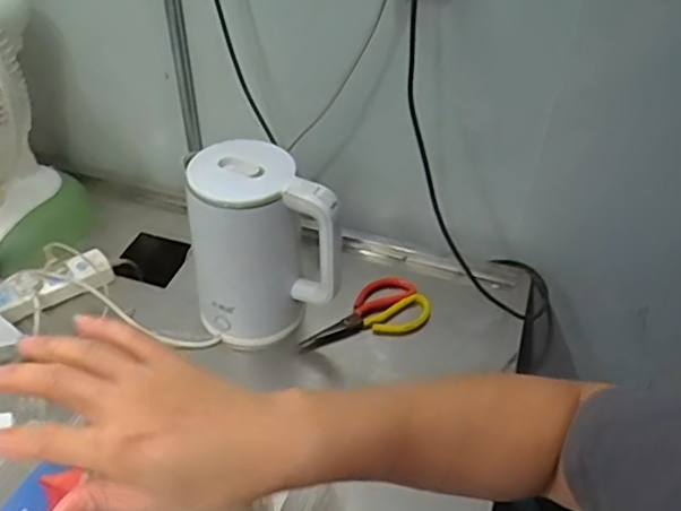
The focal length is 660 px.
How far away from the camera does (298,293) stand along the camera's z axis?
0.835 m

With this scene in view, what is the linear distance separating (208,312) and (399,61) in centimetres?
39.1

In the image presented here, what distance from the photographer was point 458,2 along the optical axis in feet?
2.349

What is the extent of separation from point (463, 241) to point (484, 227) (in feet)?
0.172

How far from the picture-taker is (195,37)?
0.856 m

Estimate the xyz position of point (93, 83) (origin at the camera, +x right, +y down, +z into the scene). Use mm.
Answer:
(-378, -264, 1007)

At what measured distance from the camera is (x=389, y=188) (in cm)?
97.9

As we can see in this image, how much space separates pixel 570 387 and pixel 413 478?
11.5 centimetres

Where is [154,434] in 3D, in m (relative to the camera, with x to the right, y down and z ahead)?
(-0.089, 0.086, 0.315)

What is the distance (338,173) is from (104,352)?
69.4 centimetres

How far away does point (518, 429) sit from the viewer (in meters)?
0.397

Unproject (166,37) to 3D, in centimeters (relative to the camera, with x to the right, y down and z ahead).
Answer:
(-23.0, -28.8, 87.1)

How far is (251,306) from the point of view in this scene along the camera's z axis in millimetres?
824

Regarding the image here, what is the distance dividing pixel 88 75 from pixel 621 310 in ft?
2.898

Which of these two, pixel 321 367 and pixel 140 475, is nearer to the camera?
pixel 140 475

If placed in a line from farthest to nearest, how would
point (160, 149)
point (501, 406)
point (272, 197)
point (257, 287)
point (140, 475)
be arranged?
point (160, 149) → point (257, 287) → point (272, 197) → point (501, 406) → point (140, 475)

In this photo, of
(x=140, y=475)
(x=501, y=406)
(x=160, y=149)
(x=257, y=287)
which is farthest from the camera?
(x=160, y=149)

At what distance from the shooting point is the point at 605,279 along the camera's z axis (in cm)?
95.9

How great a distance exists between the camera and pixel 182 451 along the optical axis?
0.317m

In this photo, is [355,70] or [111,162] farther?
[111,162]

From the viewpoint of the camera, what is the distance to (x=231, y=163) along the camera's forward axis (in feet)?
2.475

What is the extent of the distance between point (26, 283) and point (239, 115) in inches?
14.11

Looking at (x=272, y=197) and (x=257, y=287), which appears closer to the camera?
(x=272, y=197)
